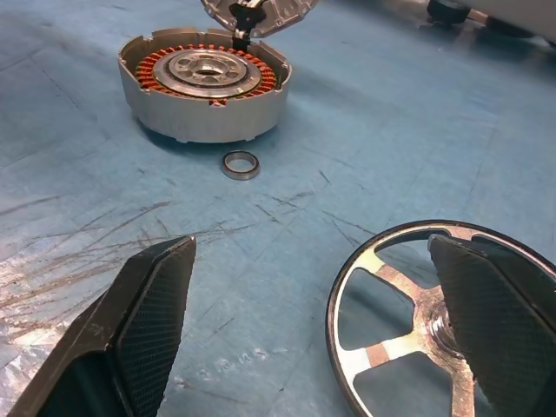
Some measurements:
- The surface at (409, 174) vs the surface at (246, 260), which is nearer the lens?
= surface at (246, 260)
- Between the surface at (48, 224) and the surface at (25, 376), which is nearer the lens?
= surface at (25, 376)
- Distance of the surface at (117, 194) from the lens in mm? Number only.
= 164
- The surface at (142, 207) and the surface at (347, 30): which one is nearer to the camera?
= surface at (142, 207)
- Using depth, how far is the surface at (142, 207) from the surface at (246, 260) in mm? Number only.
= 56
